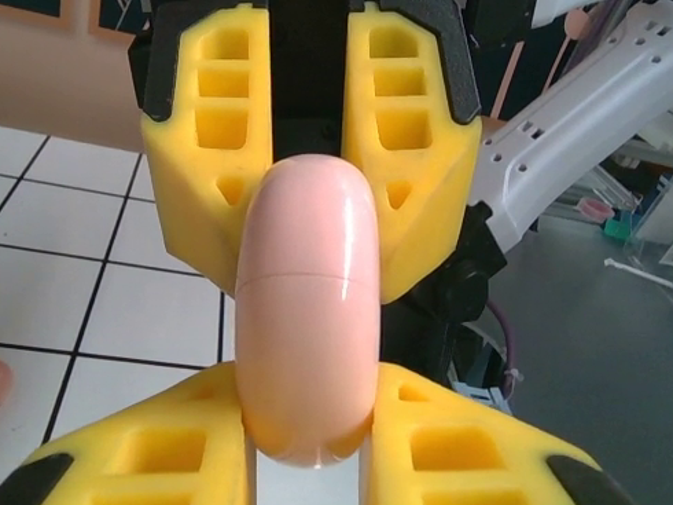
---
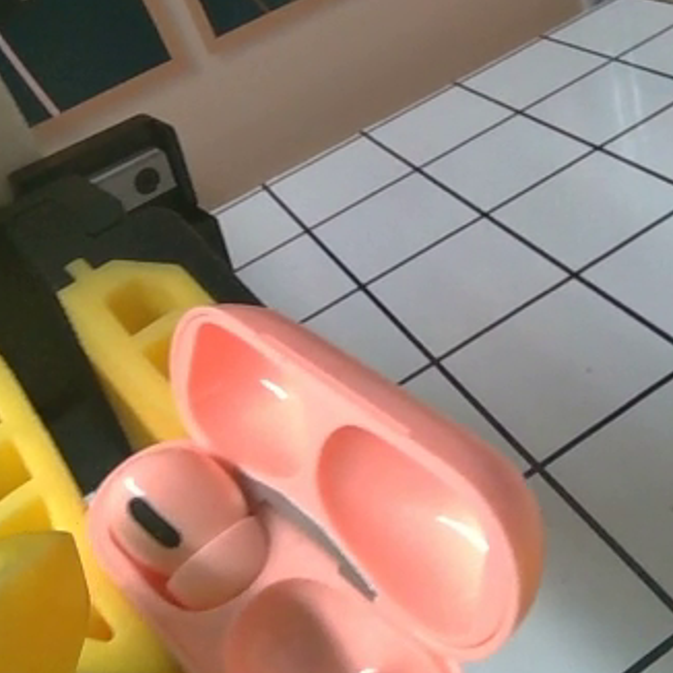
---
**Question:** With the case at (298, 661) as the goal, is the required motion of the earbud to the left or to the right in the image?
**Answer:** right

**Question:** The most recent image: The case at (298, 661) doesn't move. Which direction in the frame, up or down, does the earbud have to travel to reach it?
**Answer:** down

